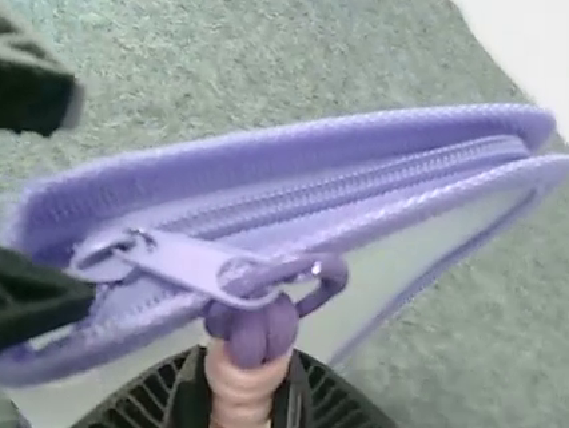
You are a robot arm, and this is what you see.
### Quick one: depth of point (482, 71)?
I'd say 495 mm.

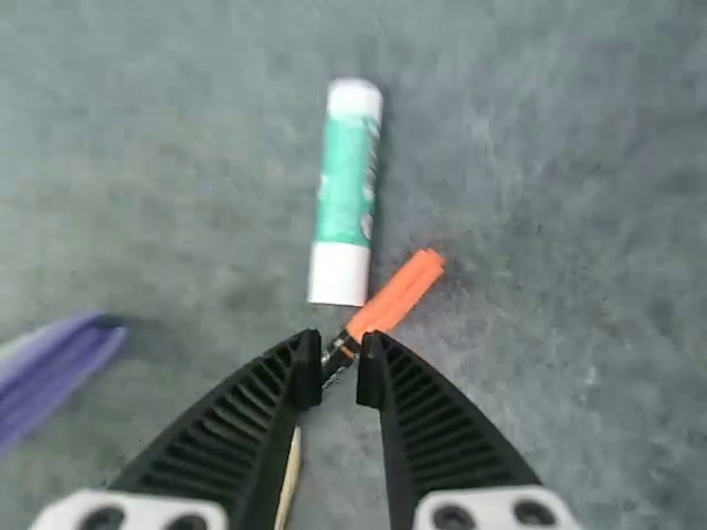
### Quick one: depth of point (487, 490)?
I'd say 79 mm.

